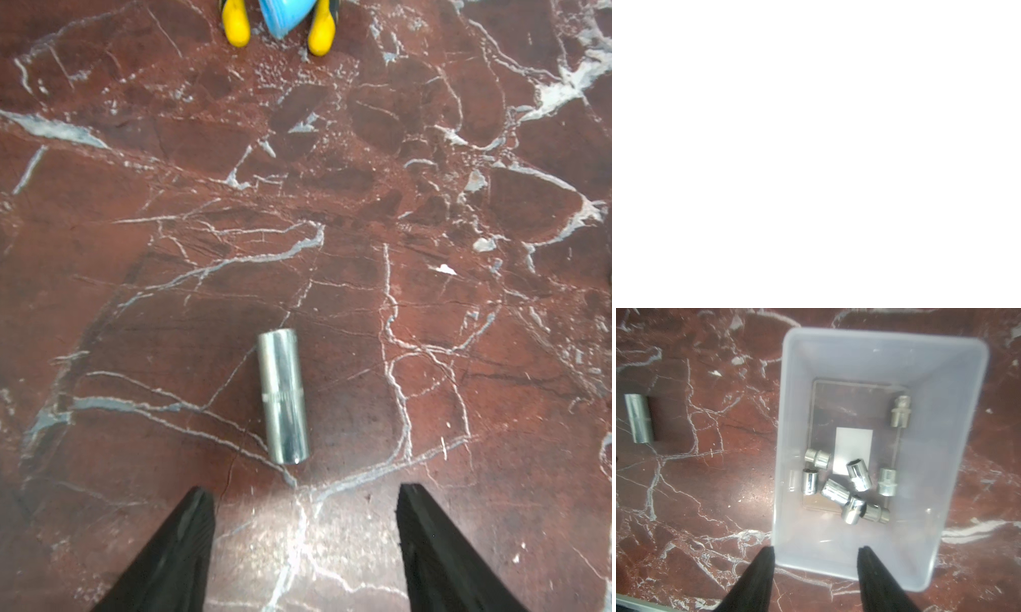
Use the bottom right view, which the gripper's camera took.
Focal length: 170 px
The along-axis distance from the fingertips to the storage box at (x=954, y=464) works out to 0.025 meters.
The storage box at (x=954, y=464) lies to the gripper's right.
